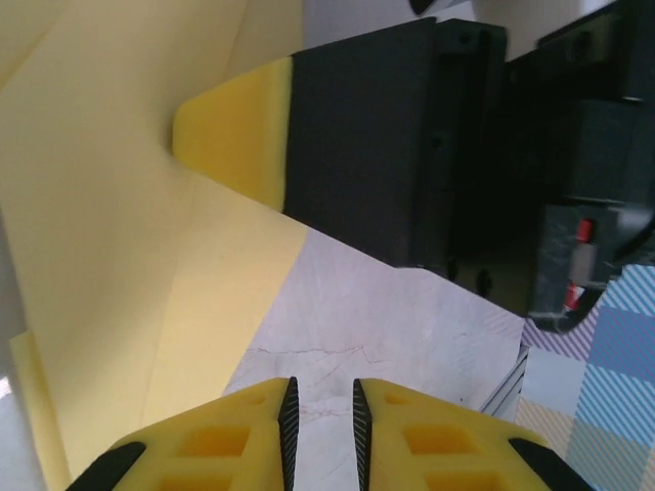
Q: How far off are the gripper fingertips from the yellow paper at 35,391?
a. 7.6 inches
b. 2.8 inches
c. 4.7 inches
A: b.
